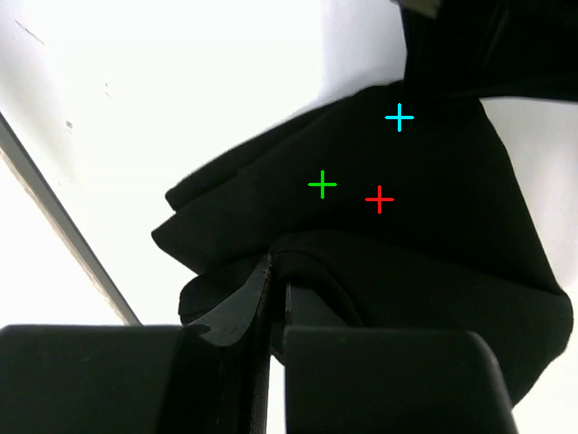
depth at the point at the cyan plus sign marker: 6 inches.
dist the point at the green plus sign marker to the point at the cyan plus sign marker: 2 inches.
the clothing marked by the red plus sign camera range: 7 inches.
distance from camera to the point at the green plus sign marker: 7 inches.
